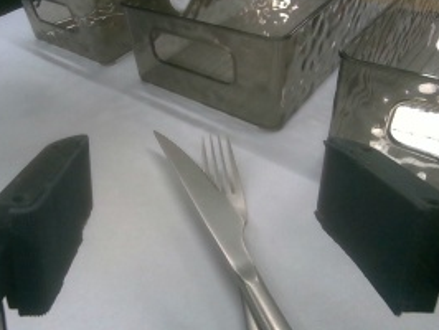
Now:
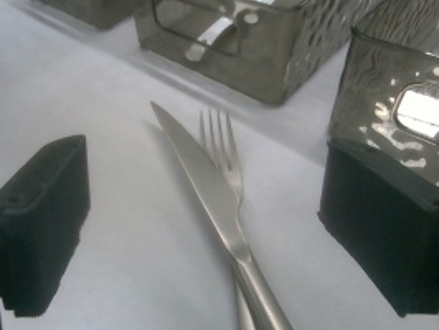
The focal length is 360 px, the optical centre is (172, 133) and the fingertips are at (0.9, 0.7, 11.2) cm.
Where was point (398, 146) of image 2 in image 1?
[395, 161]
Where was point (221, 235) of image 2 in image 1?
[227, 255]
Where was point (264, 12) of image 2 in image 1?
[257, 41]
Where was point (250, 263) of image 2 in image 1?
[256, 282]
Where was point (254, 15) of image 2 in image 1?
[248, 45]
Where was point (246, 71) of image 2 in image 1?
[244, 98]
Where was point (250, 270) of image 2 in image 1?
[257, 289]
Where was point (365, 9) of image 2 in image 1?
[354, 33]
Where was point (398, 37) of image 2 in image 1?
[387, 58]
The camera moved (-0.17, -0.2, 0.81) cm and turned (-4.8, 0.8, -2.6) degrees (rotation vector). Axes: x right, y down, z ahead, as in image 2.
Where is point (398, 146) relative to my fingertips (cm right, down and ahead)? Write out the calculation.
In image 1: (395, 161)
Lens distortion: small
Without the rotation = (395, 161) rotated by (4.8, -0.8, 2.6) degrees = (386, 141)
Shift in x = 386 - 398 = -12 px
Pixels from centre = 386 - 172 = 214 px
Depth = (focal length · move right - pixels from centre · move ahead) / shift = (360 · (-0.17) - 214 · 0.81) / (-12) = (-61.2 - 173.34) / (-12) = -234.54 / (-12) = 19.5 cm
Right of the camera = (x - centre x) · depth / focal length = (398 - 172) · 19.5 / 360 = 12.2 cm
Down from the camera = (y - centre y) · depth / focal length = (146 - 133) · 19.5 / 360 = 0.7 cm
From the fingertips = (right, down, depth) - fingertips = (12.2, 0.7, 19.5) - (0.9, 0.7, 11.2) = (11.3, 0.0, 8.3) cm
Between the fingers? no
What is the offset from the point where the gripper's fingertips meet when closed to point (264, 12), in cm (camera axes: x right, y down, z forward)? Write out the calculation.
In image 1: (257, 41)
Lens distortion: small
Without the rotation = (257, 41) rotated by (4.8, -0.8, 2.6) degrees = (259, 12)
Shift in x = 259 - 264 = -5 px, too small to triangulate
Depth ≈ 21.4 cm
Right of the camera = (x - centre x) · depth / focal length = (264 - 172) · 21.4 / 360 = 5.5 cm
Down from the camera = (y - centre y) · depth / focal length = (12 - 133) · 21.4 / 360 = -7.2 cm
From the fingertips = (right, down, depth) - fingertips = (5.5, -7.2, 21.4) - (0.9, 0.7, 11.2) = (4.6, -7.9, 10.2) cm
Between the fingers? no
